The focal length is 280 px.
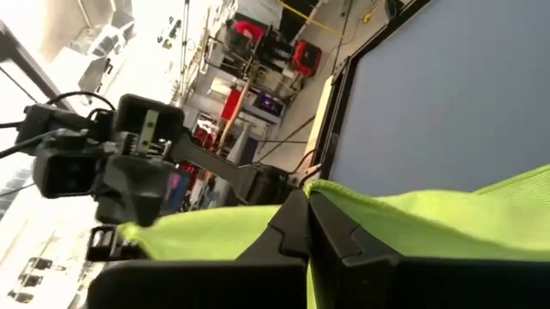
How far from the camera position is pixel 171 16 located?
170.67 inches

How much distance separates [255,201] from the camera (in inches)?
22.19

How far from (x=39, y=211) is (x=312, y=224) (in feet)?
14.084

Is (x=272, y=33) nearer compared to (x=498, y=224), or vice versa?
(x=498, y=224)

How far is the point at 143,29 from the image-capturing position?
408.5cm

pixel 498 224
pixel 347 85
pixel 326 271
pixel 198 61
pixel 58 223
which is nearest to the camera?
pixel 326 271

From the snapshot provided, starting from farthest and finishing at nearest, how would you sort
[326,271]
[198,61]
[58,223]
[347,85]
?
[198,61] > [58,223] > [347,85] > [326,271]

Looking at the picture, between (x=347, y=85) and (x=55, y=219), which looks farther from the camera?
(x=55, y=219)

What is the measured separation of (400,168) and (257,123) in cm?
406.7

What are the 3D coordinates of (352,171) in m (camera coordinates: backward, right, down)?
(-0.577, 0.158, 0.031)

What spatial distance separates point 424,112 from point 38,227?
4191mm

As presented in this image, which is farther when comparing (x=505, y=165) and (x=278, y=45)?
(x=278, y=45)

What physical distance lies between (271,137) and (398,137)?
400.8cm

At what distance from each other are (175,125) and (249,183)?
31.1cm

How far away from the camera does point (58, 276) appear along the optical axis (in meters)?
3.168

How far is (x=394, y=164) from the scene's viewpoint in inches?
17.83

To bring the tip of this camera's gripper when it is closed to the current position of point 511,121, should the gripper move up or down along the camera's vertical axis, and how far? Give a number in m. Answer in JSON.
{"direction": "up", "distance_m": 0.055}

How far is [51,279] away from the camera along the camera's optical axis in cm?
314.4

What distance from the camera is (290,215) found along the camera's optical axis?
0.264 ft

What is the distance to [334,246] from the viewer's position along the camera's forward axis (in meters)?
0.065

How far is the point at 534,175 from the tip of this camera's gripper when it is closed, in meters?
0.246

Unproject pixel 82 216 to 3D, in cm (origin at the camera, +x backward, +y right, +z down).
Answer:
(-340.6, -241.0, 75.0)

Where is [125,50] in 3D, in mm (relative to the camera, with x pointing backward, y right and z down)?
(-3903, -2137, -1502)

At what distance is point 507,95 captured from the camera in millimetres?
303

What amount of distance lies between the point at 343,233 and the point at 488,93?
14.24 inches

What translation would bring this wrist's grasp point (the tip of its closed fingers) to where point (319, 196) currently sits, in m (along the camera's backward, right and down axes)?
(0.013, 0.004, -0.004)

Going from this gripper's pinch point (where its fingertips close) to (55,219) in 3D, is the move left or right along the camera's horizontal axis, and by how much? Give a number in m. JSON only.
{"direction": "left", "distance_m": 2.664}
